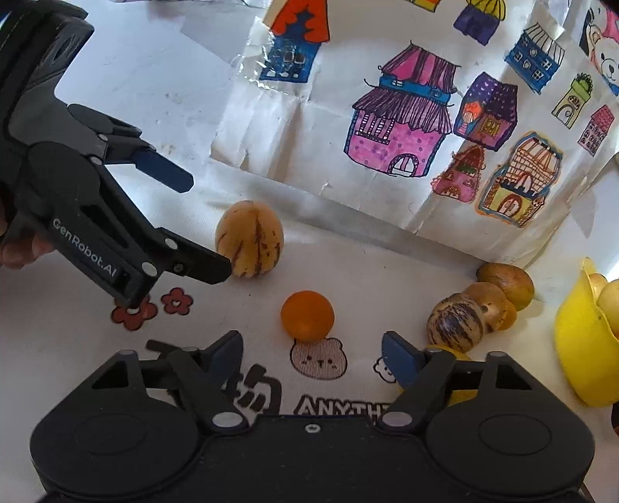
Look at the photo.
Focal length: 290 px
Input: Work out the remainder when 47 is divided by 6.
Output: The remainder is 5.
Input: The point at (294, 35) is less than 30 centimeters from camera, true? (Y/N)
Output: Y
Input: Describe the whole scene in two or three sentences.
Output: A black gripper labelled GenRobot.AI reaches in from the left beside a striped, egg-shaped fruit on a pale printed surface. A small orange ball-like fruit, a cluster of other fruits and a yellow container are also on the surface. Behind them hangs a white sheet covered with colourful drawings of little houses.
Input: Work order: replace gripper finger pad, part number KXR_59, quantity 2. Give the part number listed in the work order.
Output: The part number is KXR_59.
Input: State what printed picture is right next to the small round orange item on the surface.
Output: A printed cartoon animal face is right next to it, just below it in the view.
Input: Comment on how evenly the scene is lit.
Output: The lighting is uneven, with brighter patches on the pale surfaces and shadowed areas elsewhere.
